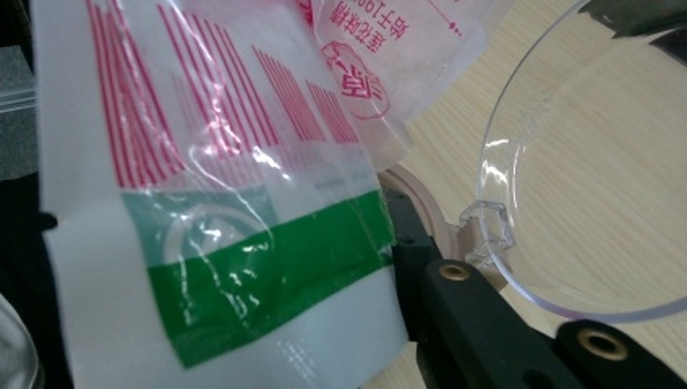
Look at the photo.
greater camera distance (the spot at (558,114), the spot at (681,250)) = The spot at (558,114).
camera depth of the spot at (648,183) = 0.277 meters.
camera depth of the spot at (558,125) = 0.305 meters.
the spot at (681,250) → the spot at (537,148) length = 0.117 meters.
